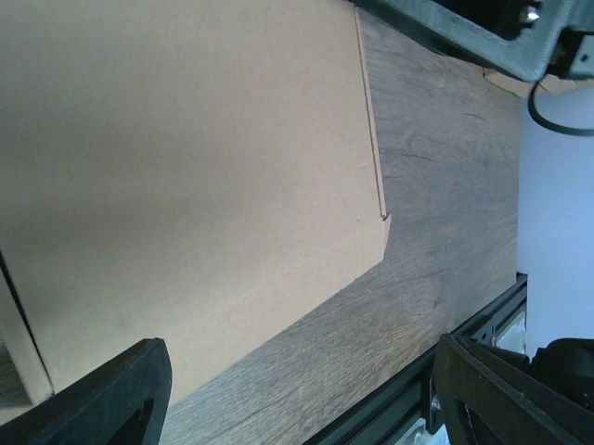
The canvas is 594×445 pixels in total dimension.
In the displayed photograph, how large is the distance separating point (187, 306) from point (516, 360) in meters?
0.37

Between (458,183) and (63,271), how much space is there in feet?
1.28

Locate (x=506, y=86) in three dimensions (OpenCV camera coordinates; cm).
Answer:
(28.6, -19.4, 50.1)

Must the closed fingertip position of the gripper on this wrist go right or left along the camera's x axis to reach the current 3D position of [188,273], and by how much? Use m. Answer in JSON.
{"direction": "left", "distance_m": 0.051}

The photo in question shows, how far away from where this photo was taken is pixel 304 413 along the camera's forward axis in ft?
0.79

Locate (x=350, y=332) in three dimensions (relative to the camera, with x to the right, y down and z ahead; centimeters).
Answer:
(3.7, 8.1, 27.5)

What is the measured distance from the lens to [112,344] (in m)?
0.14

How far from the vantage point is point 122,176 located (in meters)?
0.14

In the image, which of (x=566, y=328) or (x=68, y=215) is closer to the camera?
(x=68, y=215)

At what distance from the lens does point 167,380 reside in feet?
0.31

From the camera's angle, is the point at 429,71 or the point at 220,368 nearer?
the point at 220,368

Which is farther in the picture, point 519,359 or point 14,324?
point 519,359

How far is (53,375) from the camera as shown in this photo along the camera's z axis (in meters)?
0.13

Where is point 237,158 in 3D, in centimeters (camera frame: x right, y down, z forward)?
(-3.2, -3.3, 18.1)

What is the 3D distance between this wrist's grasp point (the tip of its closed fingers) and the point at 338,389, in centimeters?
19.4

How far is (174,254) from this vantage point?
0.16 m

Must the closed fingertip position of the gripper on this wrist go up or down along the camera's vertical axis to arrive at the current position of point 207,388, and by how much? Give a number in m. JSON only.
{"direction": "down", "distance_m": 0.050}

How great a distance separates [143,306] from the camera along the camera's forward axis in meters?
0.15

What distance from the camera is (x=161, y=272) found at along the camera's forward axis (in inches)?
6.10

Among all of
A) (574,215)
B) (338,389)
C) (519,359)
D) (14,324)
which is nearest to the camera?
(14,324)

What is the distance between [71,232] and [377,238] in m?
0.21

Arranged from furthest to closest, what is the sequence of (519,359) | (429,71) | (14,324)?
(519,359)
(429,71)
(14,324)

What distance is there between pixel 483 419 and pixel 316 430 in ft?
0.68

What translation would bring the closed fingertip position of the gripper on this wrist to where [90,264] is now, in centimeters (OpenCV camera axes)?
(-7.9, -2.0, 4.0)

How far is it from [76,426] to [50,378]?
91 millimetres

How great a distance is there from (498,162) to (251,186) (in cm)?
45.0

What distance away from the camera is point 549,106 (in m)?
0.59
